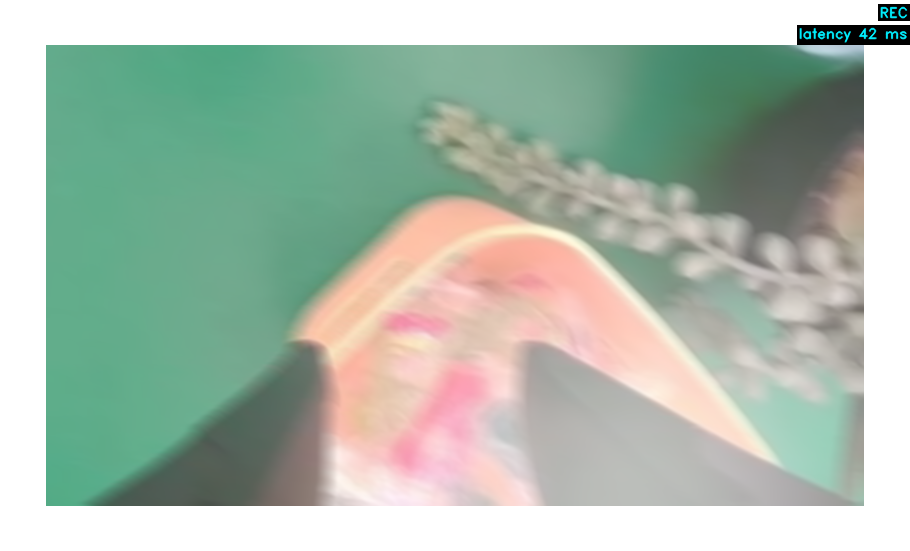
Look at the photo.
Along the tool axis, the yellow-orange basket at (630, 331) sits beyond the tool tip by 0.08 m.
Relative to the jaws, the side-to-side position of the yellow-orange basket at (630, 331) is 0.07 m to the right.
